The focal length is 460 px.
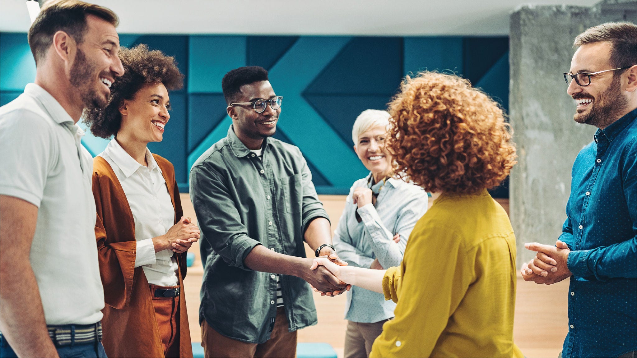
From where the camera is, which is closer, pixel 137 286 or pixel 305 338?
pixel 137 286

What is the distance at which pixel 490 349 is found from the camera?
1146 millimetres

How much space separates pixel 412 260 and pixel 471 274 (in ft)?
0.47

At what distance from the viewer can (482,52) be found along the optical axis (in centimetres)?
485

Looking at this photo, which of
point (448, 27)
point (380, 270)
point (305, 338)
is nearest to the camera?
point (380, 270)

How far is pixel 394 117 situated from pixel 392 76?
371cm

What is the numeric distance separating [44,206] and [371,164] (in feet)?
5.20

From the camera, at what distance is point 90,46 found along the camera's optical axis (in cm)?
134

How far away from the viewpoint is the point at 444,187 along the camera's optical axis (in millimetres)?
1213

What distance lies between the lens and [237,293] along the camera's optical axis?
6.69 ft

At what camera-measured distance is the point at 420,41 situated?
4789mm

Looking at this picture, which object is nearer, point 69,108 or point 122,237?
point 69,108

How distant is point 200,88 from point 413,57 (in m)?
2.22

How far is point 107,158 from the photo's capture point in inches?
73.1

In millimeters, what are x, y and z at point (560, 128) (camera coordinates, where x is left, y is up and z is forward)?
(-2172, 454, 4172)

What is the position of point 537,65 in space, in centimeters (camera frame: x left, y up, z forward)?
(-197, 102, 418)

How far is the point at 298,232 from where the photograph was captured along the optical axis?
2211mm

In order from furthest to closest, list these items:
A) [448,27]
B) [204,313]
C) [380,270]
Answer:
[448,27]
[204,313]
[380,270]

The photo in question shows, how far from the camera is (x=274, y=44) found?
4.80 m

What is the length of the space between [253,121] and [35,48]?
1.01 meters

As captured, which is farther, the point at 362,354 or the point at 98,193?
the point at 362,354

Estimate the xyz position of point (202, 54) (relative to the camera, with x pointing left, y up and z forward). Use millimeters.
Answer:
(1192, 1272, 4754)

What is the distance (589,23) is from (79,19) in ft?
14.3
